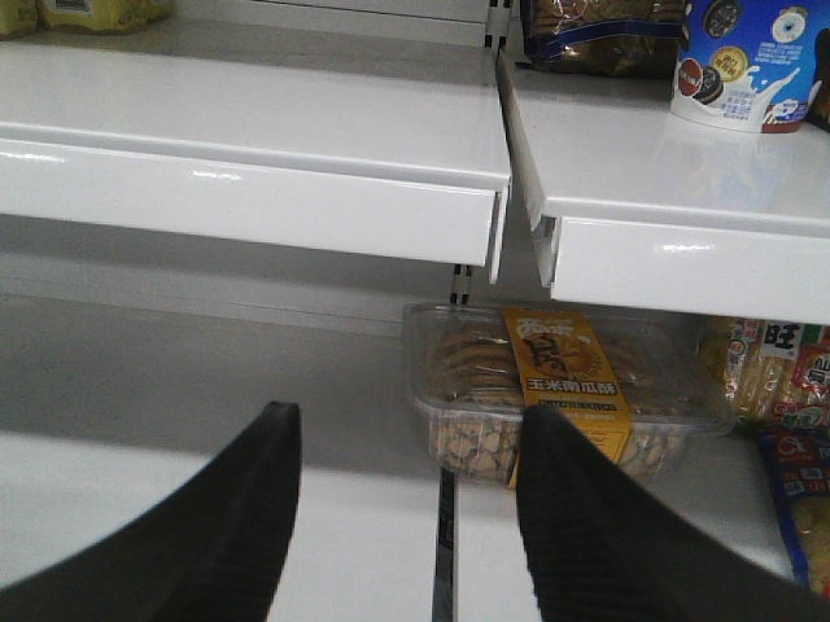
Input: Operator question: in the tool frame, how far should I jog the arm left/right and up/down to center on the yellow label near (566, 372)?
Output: 11.8 cm to the right, 16.0 cm down
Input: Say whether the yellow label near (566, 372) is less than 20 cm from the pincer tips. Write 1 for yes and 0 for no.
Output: 0
